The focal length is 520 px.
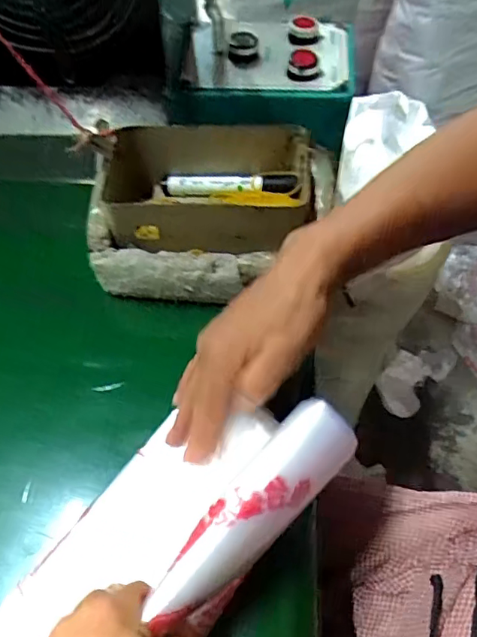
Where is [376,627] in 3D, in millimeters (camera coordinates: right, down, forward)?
(120, 265, 405)

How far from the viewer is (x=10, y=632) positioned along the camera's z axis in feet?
0.941

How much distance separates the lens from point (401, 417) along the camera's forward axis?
3.733ft

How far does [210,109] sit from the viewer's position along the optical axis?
520 millimetres

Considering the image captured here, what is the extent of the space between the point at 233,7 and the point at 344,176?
41.4cm

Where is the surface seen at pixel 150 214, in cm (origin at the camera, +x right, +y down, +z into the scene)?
(-7.1, -7.9, 44.3)

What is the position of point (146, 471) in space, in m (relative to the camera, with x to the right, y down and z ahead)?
(-0.067, 0.112, 0.361)

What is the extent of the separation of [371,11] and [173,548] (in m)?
1.504

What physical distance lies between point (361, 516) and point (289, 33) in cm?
45.3

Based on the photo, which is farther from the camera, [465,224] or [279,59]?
[279,59]

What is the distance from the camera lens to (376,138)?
2.940 ft

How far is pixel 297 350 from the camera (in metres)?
0.307

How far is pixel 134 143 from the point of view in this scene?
497 millimetres

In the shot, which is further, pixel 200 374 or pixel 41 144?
pixel 41 144

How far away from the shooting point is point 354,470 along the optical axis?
3.330 feet

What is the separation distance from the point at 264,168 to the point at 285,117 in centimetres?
4.7

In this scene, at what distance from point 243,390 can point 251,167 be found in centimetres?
27.0

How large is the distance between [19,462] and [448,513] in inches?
14.71

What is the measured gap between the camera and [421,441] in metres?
1.118

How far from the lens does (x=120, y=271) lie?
44.9 centimetres

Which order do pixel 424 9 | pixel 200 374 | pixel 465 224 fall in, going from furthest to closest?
1. pixel 424 9
2. pixel 465 224
3. pixel 200 374

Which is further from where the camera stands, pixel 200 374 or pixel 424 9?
pixel 424 9

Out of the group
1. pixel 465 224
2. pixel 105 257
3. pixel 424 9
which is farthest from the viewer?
pixel 424 9
